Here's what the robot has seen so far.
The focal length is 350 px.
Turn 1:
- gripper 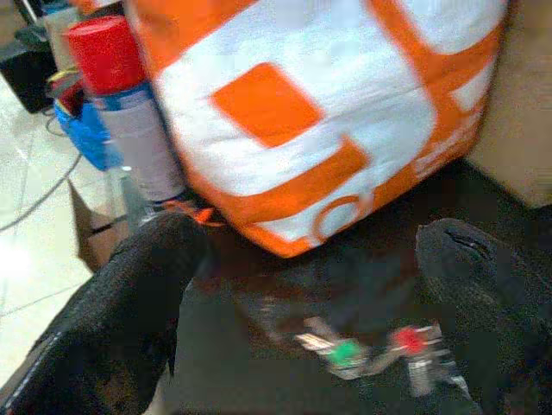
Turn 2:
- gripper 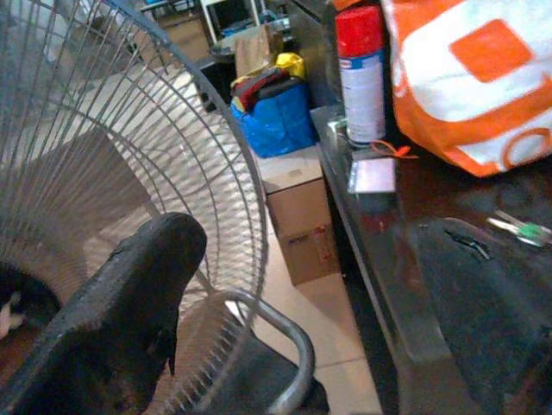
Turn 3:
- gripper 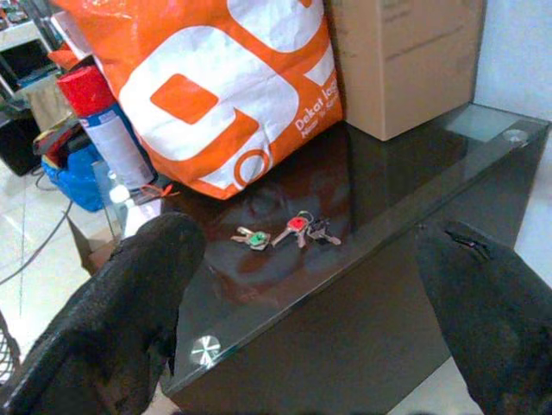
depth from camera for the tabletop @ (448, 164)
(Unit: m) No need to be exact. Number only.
0.43
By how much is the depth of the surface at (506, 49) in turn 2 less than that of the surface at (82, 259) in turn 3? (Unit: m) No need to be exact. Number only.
0.52
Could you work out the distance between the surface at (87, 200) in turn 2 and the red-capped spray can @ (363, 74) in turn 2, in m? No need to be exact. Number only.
0.36
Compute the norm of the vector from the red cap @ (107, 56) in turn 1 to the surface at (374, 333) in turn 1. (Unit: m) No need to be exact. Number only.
0.31
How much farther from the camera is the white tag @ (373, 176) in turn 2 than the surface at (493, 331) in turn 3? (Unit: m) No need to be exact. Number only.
0.41
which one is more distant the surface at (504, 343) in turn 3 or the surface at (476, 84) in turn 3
surface at (476, 84) in turn 3
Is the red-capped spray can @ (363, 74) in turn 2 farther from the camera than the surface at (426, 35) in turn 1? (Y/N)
Y
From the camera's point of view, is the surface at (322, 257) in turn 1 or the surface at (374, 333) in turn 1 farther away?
surface at (322, 257) in turn 1
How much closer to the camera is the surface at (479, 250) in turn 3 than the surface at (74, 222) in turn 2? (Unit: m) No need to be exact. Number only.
0.22
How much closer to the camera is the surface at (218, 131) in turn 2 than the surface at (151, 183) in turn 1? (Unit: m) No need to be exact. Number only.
0.11
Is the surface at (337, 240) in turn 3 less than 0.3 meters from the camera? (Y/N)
N
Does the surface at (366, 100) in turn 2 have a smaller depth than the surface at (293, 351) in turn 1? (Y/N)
N
